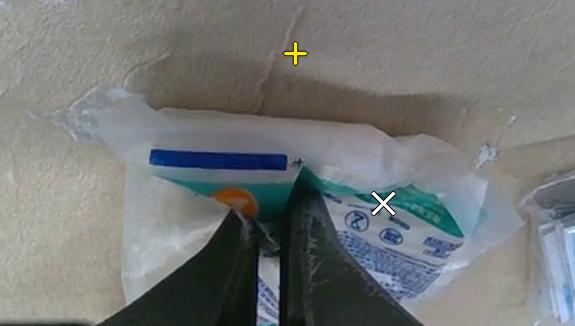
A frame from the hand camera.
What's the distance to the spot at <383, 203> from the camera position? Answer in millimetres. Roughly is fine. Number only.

143

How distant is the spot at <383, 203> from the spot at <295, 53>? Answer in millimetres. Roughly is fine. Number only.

38

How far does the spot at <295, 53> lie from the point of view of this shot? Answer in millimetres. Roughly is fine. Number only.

127

